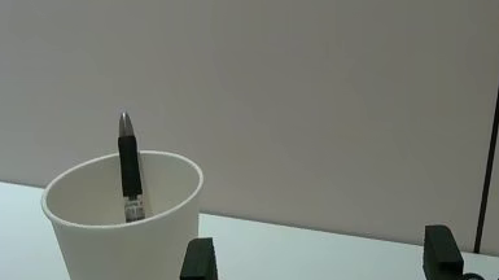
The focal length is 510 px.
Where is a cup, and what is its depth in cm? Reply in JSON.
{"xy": [119, 261], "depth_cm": 26.8}
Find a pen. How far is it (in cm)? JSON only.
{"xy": [127, 144], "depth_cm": 33.1}
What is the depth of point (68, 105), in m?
0.48
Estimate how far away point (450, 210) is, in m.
0.42
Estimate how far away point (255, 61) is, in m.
0.42
